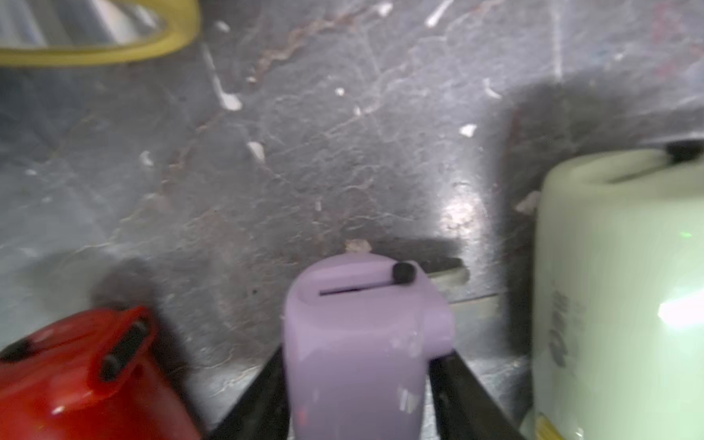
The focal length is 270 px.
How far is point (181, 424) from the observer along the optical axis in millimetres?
101

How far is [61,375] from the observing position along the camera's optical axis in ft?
0.23

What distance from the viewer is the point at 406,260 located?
82 millimetres

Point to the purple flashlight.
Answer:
(353,352)

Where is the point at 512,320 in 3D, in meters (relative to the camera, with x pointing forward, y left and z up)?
(0.089, -0.055, -0.032)

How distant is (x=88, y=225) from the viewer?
0.08 metres

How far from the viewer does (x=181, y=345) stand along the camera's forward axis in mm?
100

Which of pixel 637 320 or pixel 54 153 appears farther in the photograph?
pixel 54 153

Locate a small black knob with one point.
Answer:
[402, 272]

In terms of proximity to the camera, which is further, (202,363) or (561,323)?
(202,363)

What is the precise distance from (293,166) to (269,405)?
55 millimetres

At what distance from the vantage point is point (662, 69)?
58 mm

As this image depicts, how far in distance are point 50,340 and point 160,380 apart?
0.03m

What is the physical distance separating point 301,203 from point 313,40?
0.126 feet

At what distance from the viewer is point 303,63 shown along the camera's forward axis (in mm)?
62

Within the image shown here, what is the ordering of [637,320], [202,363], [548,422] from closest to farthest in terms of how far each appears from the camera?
[637,320] → [548,422] → [202,363]

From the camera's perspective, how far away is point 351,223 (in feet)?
0.26

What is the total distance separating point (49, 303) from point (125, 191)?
54 mm

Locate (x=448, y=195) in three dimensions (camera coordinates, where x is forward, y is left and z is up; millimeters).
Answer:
(73, -27, 6)
